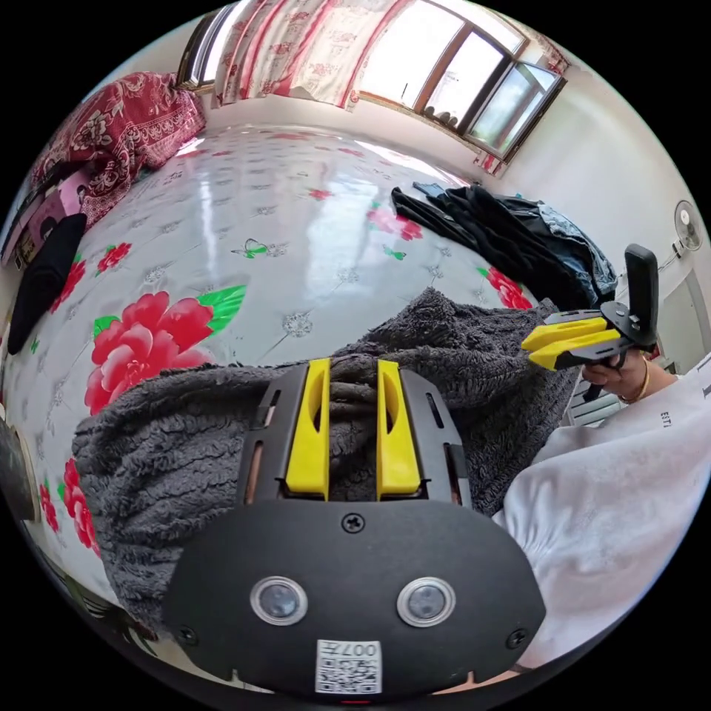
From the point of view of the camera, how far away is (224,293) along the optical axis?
20.7 centimetres

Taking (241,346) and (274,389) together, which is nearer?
(274,389)

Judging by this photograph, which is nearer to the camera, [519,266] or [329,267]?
[329,267]

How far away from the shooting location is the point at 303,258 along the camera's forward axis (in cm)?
26.7

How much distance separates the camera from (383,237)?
35.4cm

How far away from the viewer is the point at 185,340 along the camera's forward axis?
171 mm

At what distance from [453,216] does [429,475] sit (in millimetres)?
723

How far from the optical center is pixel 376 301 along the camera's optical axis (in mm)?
270

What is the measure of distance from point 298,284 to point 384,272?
13.7cm

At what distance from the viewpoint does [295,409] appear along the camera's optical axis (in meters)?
0.085

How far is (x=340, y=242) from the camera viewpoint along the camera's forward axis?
0.308 meters

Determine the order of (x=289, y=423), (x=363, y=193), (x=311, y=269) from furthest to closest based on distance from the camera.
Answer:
(x=363, y=193)
(x=311, y=269)
(x=289, y=423)

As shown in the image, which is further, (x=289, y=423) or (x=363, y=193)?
(x=363, y=193)

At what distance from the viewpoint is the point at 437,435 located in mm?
77

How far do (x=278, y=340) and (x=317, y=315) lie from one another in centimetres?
5.4

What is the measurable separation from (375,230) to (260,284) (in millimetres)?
256

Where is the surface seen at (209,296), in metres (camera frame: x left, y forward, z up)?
(0.176, 0.200, 0.075)

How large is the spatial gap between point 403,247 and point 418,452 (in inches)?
15.14

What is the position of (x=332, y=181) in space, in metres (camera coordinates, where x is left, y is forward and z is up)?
(0.073, 0.434, 0.484)

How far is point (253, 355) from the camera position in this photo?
0.188m

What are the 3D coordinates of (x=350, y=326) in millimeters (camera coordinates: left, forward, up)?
(11, 236, 39)

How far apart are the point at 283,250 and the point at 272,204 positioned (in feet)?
0.543

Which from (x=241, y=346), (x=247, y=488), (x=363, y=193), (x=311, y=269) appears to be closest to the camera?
(x=247, y=488)
